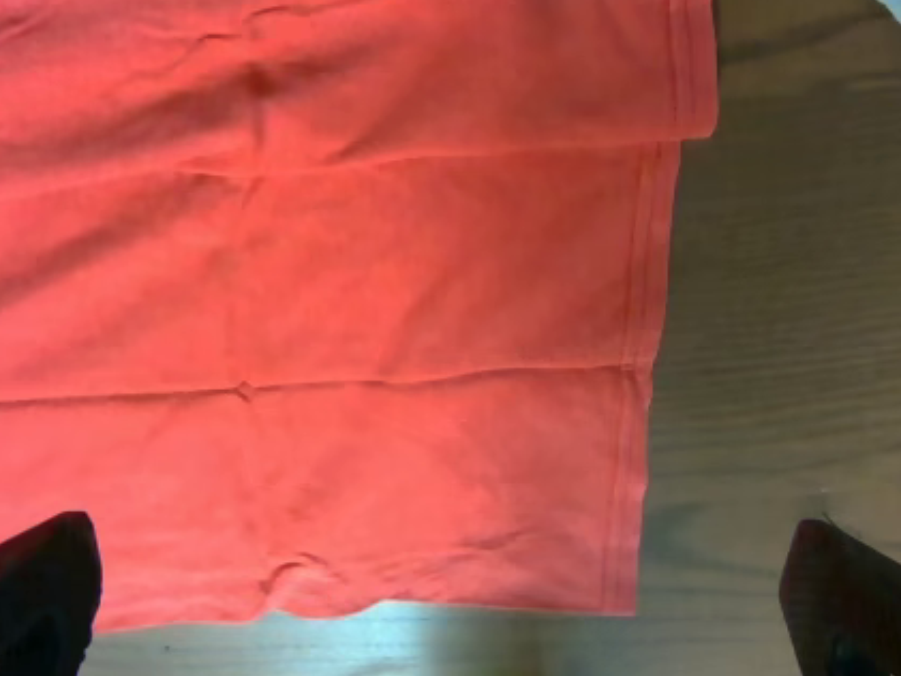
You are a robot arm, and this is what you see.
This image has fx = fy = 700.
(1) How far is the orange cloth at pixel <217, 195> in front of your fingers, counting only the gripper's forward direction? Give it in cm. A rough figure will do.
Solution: 17 centimeters
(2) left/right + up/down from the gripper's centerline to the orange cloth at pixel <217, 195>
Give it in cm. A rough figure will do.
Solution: Left: 8 centimeters and up: 1 centimeter
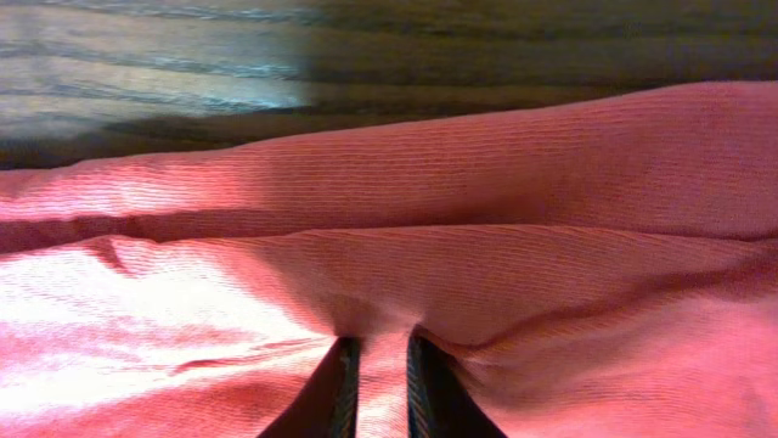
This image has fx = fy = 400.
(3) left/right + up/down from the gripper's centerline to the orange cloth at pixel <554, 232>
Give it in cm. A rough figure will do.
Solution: Right: 3 centimeters and up: 4 centimeters
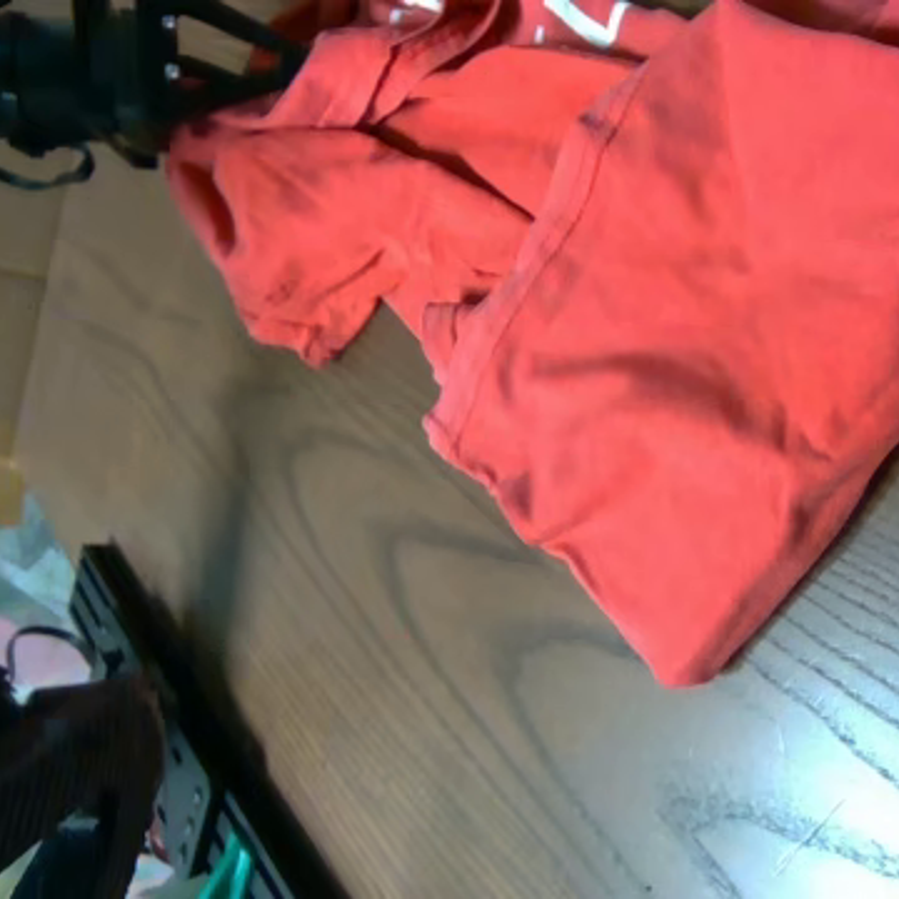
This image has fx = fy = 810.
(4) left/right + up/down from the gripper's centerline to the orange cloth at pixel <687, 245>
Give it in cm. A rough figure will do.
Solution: Right: 4 centimeters and up: 2 centimeters
